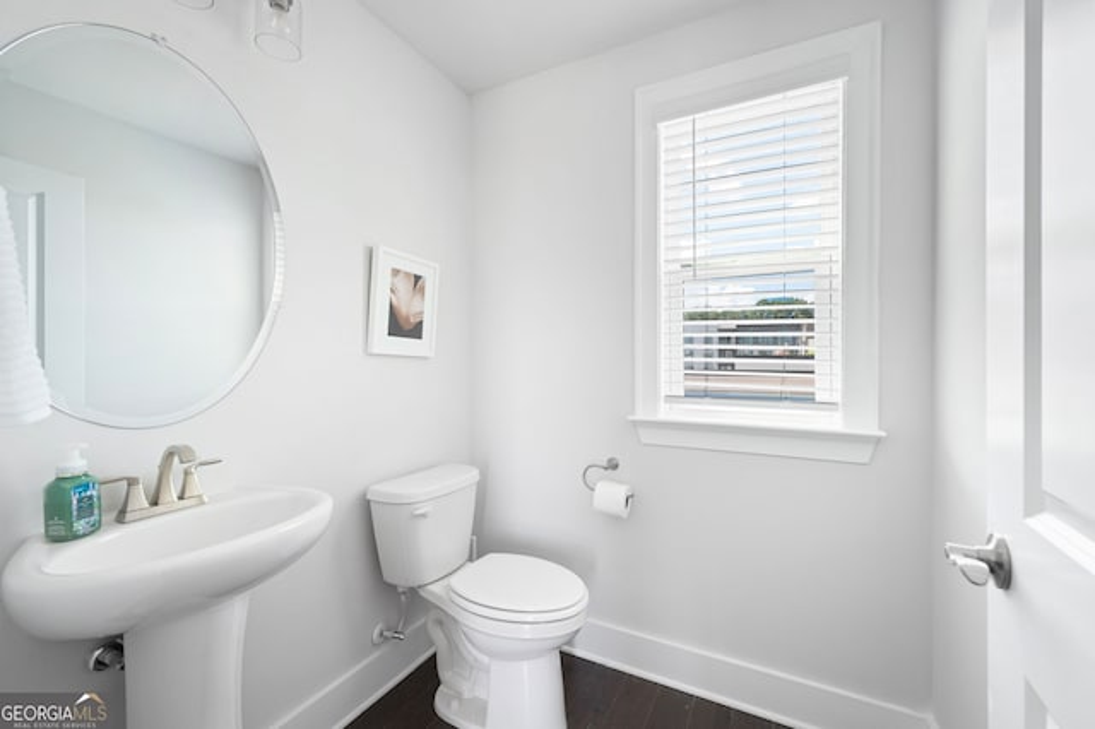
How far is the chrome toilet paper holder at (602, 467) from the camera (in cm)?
188.0
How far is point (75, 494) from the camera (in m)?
0.91
